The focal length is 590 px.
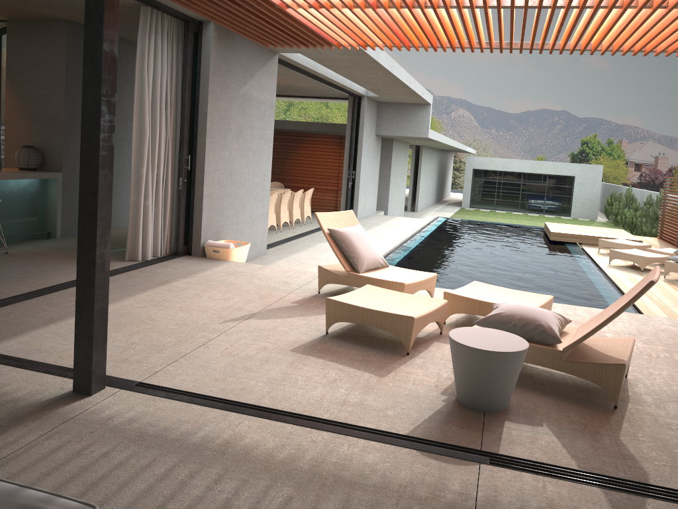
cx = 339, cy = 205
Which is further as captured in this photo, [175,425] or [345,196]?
[345,196]

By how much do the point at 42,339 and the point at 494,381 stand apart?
10.1 feet

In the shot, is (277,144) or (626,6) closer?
(626,6)

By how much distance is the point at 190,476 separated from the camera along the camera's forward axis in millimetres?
2524

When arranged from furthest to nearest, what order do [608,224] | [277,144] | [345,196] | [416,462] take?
[608,224], [277,144], [345,196], [416,462]

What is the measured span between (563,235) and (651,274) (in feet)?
34.2

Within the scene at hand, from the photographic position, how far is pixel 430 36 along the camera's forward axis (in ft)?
21.4

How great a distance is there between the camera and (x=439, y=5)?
5229mm

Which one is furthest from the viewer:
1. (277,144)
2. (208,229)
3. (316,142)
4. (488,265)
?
(277,144)

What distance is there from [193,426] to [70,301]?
8.76ft

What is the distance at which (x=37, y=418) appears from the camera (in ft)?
9.63

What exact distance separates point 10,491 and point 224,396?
177cm

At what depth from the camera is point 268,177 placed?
9.42m

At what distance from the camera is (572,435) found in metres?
3.21

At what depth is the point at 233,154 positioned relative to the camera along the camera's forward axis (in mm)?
8143

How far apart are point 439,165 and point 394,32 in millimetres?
27345

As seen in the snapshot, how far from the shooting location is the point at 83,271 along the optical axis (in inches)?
125

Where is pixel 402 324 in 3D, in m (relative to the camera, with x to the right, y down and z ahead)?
(0.47, 0.88, 4.34)

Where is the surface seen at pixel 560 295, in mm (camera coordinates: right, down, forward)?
(3104, 1259, 8201)

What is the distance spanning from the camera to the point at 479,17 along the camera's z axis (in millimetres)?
5852

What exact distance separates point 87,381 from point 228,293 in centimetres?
256

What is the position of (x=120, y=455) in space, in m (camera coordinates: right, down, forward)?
(-0.99, 1.13, 2.65)

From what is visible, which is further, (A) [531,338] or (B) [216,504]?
(A) [531,338]
